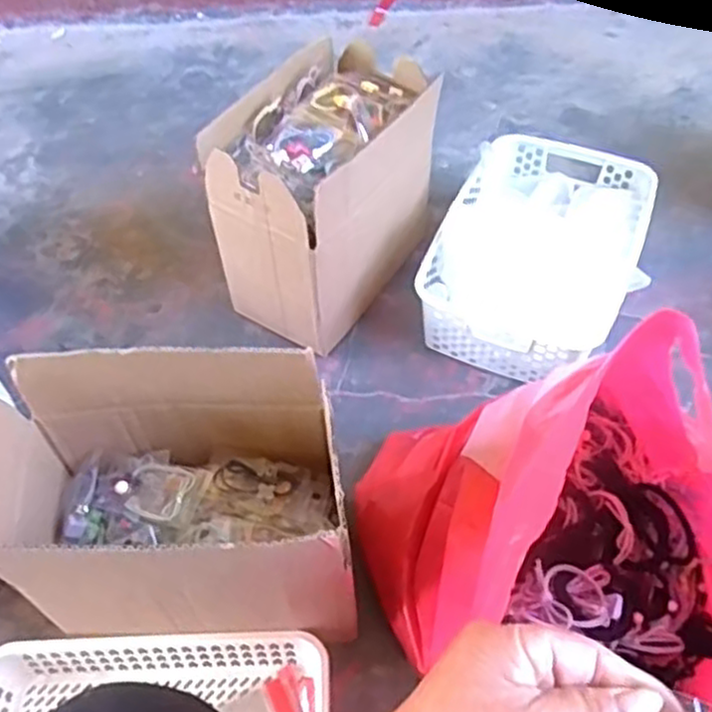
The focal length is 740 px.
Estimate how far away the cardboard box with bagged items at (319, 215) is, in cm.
79.0
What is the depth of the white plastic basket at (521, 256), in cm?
81.2
